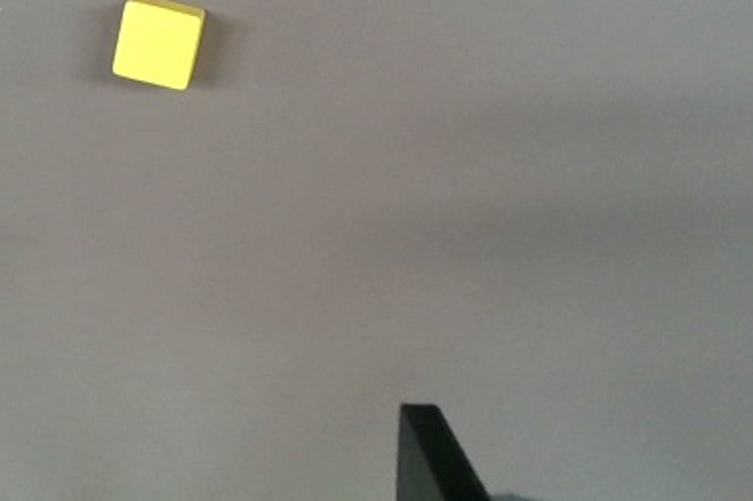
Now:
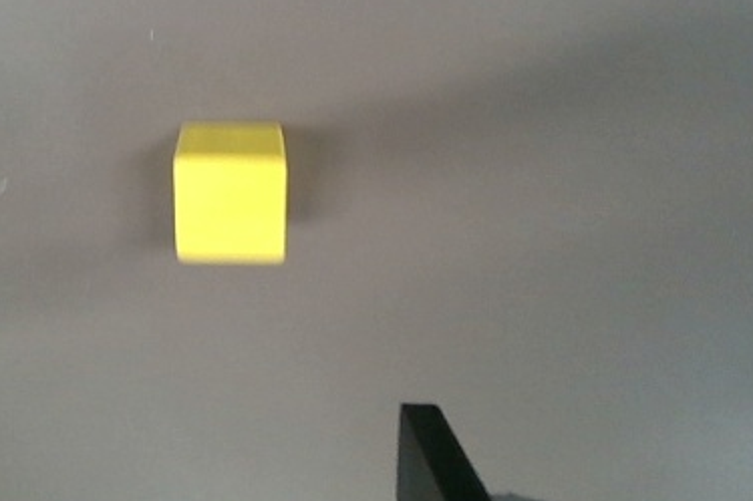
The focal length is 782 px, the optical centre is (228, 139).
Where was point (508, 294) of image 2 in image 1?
[341, 177]
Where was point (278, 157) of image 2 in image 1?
[199, 19]
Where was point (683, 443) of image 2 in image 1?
[448, 327]
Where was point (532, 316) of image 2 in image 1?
[355, 198]
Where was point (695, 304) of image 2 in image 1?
[471, 215]
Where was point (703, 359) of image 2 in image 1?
[471, 260]
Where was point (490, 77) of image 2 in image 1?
[355, 9]
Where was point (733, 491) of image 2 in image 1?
[479, 375]
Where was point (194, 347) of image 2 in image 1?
[106, 168]
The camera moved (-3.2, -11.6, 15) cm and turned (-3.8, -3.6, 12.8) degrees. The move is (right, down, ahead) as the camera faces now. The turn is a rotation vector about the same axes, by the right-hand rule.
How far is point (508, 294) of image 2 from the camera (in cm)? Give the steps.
Same point in image 1: (341, 177)
Lens distortion: small
Corrected for the turn = (341, 177) rotated by (3.8, 3.6, -12.8) degrees = (391, 94)
Shift in y = 94 − 294 = -200 px
Pixels from centre = 94 − 139 = -45 px
Depth = (focal length × move down − pixels from centre × move ahead) ÷ shift = (782 × (-11.6) − (-45) × 15) ÷ (-200) = (-9071.2 − (-675)) ÷ (-200) = -8396.2 ÷ (-200) = 42.0 cm
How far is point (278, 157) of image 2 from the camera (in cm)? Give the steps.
Same point in image 1: (199, 19)
Lens distortion: small
Corrected for the turn = (199, 19) rotated by (3.8, 3.6, -12.8) degrees = (216, -30)
Shift in y = -30 − 157 = -187 px
Pixels from centre = -30 − 139 = -169 px
Depth = (focal length × move down − pixels from centre × move ahead) ÷ shift = (782 × (-11.6) − (-169) × 15) ÷ (-187) = (-9071.2 − (-2535)) ÷ (-187) = -6536.2 ÷ (-187) = 35.0 cm
